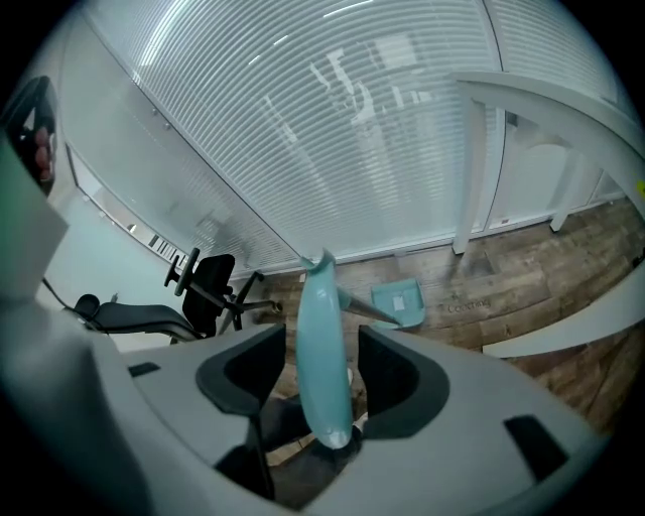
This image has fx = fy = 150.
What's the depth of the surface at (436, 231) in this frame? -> Approximately 66.9 cm
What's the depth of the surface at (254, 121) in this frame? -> Approximately 38.0 cm
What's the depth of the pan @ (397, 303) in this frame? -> Approximately 67.9 cm
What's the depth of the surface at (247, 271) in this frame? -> Approximately 127.2 cm
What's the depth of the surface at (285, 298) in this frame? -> Approximately 100.6 cm
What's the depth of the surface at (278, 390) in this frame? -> Approximately 67.7 cm
